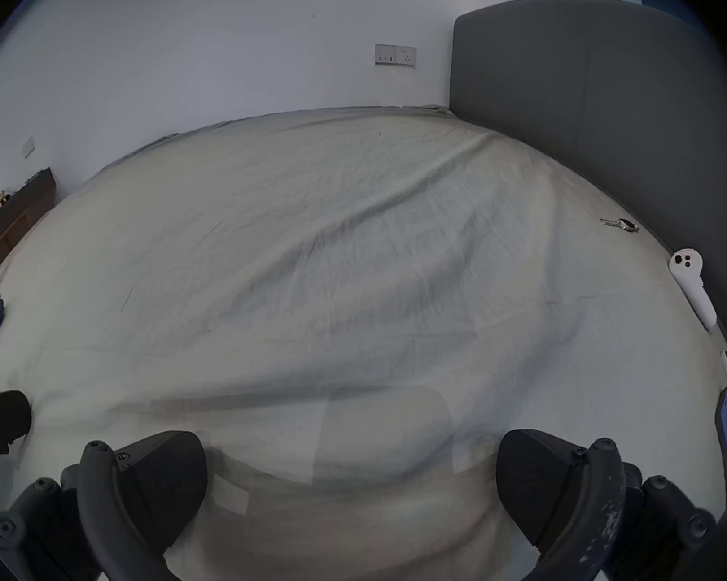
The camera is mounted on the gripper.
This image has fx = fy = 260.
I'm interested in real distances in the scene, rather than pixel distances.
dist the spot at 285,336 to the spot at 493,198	239 mm.
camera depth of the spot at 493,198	231 mm.
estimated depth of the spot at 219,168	312 mm.
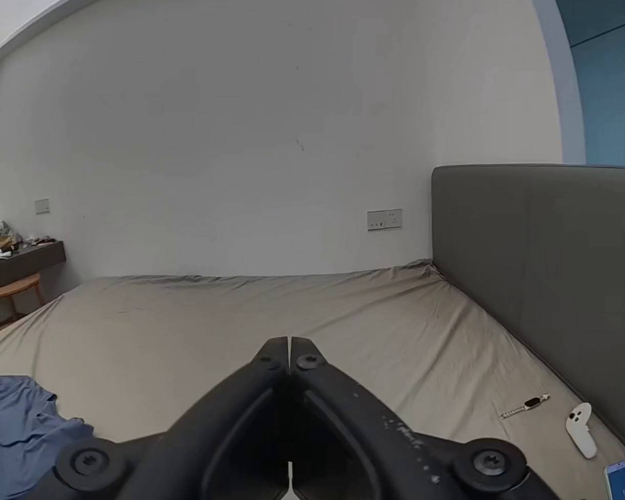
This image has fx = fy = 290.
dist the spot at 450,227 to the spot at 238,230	1002 mm.
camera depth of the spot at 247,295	1264 mm.
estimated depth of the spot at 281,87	1245 mm.
